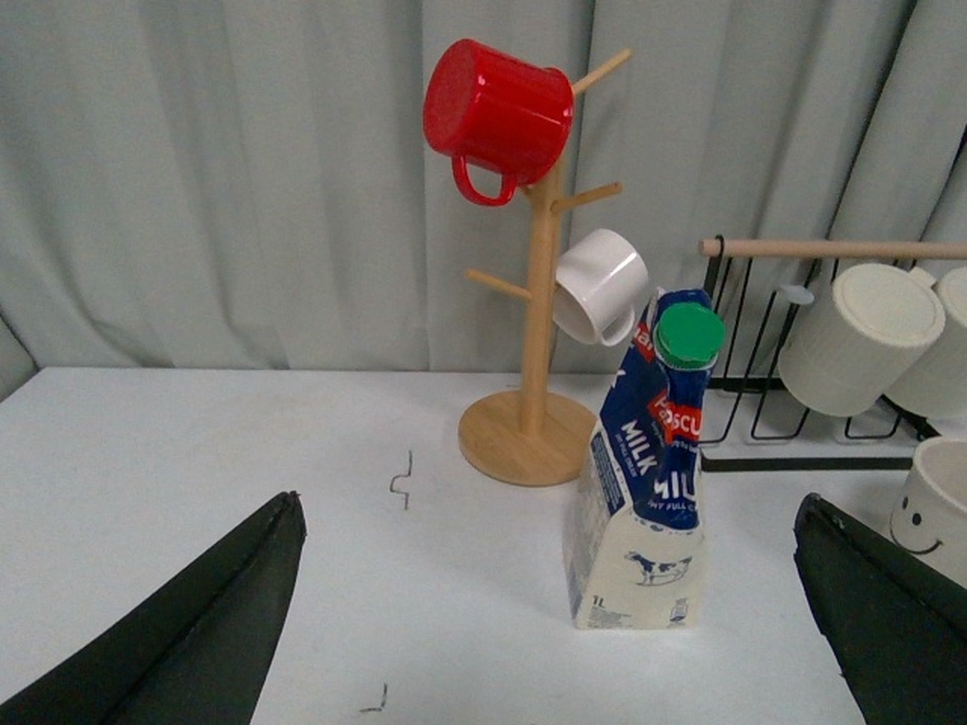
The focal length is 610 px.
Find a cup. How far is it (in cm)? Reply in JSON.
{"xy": [499, 112], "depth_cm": 35.4}
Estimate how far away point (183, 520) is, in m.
0.457
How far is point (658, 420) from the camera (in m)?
0.334
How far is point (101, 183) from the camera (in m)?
0.503
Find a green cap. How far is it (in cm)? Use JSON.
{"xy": [689, 333], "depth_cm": 28.3}
